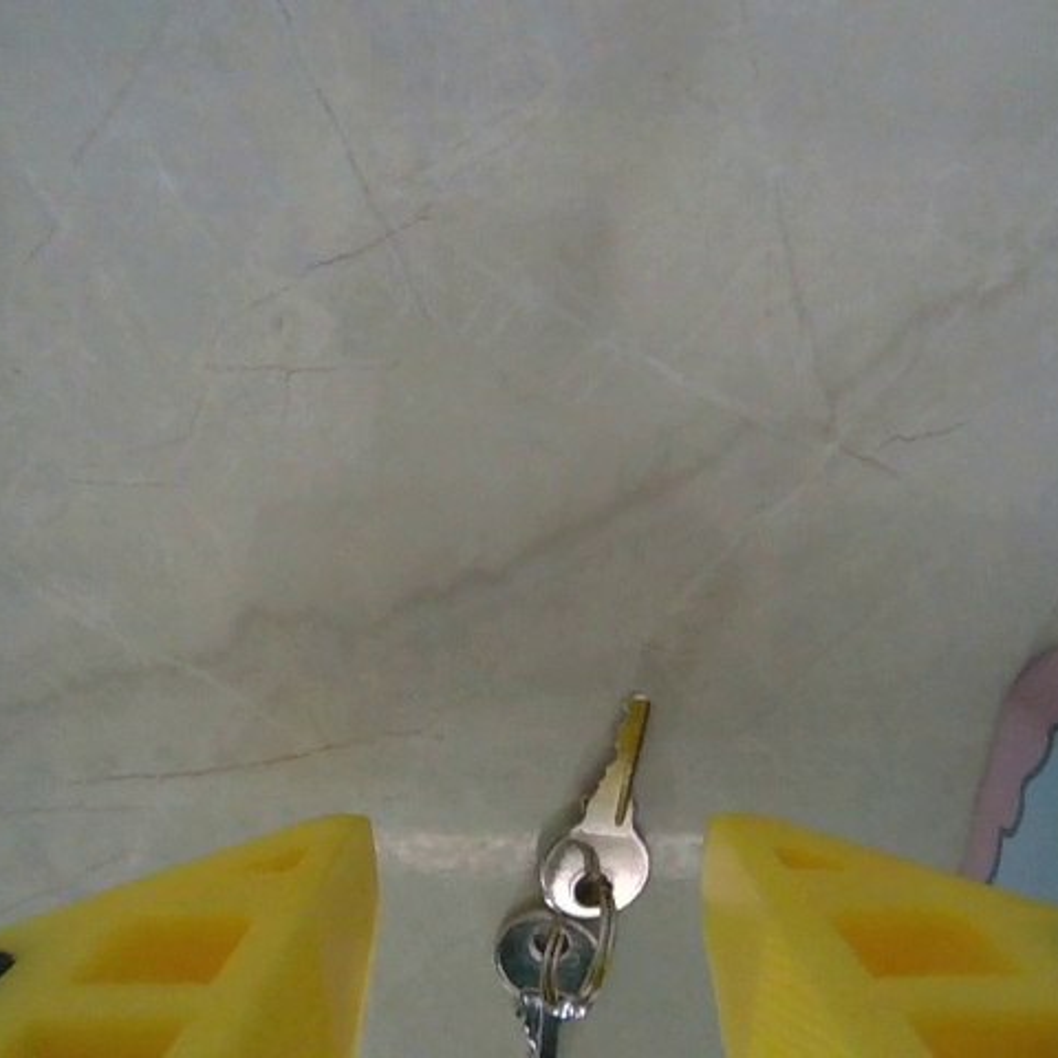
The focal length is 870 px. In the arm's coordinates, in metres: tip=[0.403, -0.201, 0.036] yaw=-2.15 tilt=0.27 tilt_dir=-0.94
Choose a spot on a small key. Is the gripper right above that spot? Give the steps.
Small key: at (605, 827)
Where the gripper would land: (526, 792)
Gap right in the image ≈ 0.010 m
Gap up in the image ≈ -0.006 m
Image right, in the arm's axes = (cos(yaw), sin(yaw)) = (cos(-2.15), sin(-2.15)) = (-0.547, -0.837)
Image up, in the arm's axes = (-sin(yaw), cos(yaw)) = (0.837, -0.547)
Move = gap right × image right + gap up × image up = 0.010 × (-0.547, -0.837) + (-0.006) × (0.837, -0.547) = (-0.010, -0.005) m
Goal = tip + move = (0.403, -0.201) + (-0.010, -0.005) = (0.393, -0.206) m
Length of the move = √((-0.010)² + (-0.005)²) = 0.011 m
Lined up (within 0.02 m)? 0.011 < 0.02, so yes
